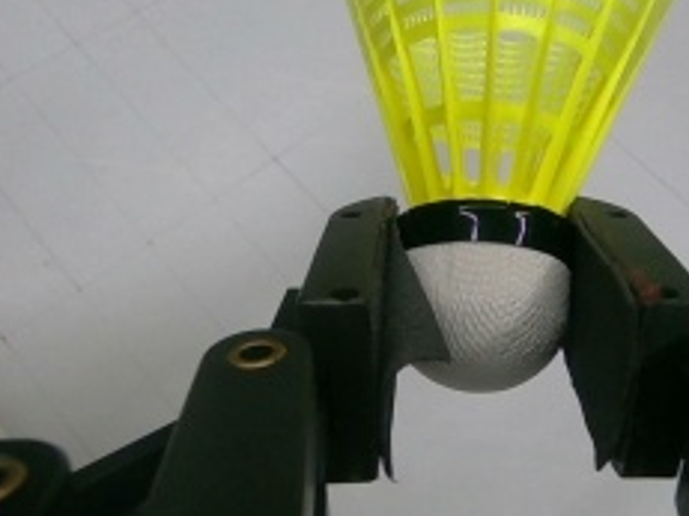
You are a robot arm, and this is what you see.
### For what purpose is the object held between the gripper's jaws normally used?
Playing badminton

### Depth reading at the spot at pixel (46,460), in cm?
6.5

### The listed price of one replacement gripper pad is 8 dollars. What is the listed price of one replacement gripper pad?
8 dollars

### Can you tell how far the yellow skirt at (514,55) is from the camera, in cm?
9.9

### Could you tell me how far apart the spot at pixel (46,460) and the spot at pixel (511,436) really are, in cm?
18.9

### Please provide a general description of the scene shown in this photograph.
A dark mechanical gripper holds a shuttlecock between its two jaws, with the rounded white base pointing downward and the bright yellow skirt extending upward out of view. Behind it is a plain, pale grey surface crossed by faint lines.

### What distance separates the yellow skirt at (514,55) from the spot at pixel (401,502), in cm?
16.7

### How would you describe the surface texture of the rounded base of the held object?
The rounded base has a finely wrinkled, grainy texture.

